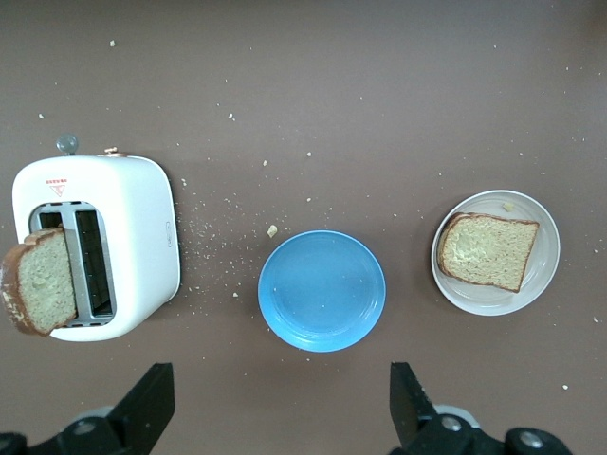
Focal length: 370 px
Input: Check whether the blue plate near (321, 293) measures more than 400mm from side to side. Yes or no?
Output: no
